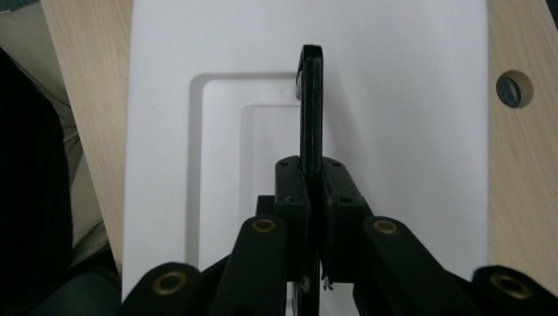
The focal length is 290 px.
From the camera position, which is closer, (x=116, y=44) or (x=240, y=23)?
(x=240, y=23)

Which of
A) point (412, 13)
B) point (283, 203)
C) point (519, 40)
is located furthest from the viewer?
point (519, 40)

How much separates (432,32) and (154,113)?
0.166 m

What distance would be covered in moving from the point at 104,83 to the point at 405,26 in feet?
1.049

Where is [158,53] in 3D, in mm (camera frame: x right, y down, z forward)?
(-71, -62, 168)

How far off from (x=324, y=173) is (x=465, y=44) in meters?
0.128

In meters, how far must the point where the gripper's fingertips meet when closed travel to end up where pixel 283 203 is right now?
0.035

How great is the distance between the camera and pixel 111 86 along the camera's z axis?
32.7cm

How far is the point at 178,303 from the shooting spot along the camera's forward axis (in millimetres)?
52

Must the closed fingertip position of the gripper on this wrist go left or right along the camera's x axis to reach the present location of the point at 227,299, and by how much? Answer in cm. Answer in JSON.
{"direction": "left", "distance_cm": 1.8}

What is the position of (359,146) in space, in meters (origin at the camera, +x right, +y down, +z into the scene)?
(0.046, -0.006, 0.162)

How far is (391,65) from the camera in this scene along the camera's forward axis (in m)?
0.160

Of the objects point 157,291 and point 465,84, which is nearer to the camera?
point 157,291

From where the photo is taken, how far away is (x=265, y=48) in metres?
0.164

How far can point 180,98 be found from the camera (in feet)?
0.556

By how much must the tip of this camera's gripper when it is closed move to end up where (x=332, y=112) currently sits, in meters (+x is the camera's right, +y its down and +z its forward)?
(0.022, -0.032, 0.050)

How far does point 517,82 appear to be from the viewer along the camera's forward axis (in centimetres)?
36.5

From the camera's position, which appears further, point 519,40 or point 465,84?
point 519,40

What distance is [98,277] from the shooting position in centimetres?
28.5

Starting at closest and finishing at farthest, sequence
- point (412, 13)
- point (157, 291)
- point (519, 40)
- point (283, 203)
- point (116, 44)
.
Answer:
point (157, 291) → point (283, 203) → point (412, 13) → point (116, 44) → point (519, 40)

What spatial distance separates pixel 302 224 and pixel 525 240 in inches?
15.98

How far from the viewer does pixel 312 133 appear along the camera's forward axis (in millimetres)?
93

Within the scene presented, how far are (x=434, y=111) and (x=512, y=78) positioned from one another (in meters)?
0.308

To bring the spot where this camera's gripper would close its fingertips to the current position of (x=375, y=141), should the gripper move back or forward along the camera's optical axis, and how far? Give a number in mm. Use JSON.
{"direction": "forward", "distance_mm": 49}

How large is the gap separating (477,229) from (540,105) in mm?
323

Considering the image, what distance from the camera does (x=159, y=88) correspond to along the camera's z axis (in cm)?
17.0

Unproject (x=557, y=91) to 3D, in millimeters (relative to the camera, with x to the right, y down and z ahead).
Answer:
(355, -84, 363)
